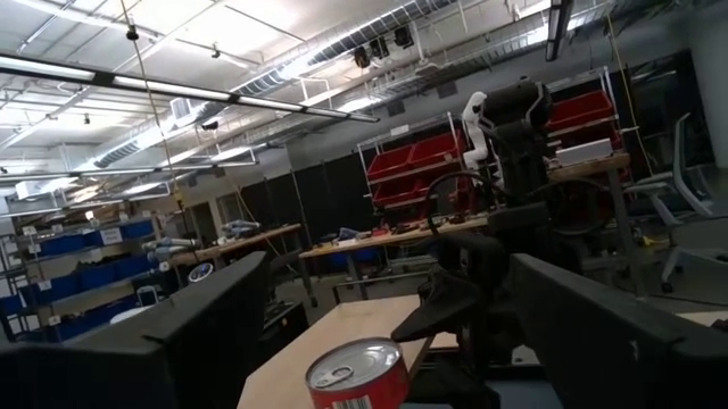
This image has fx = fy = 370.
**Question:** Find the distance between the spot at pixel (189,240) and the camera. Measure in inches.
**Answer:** ~138.8 inches

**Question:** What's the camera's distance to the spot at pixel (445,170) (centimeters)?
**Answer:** ~352.3 centimeters

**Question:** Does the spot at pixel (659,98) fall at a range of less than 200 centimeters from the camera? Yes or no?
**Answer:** no

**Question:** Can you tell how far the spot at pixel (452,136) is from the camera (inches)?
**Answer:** ~139.3 inches

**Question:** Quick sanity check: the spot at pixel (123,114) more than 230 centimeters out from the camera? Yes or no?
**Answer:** yes

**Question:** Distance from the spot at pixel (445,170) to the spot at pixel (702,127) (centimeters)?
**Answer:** ~269.6 centimeters

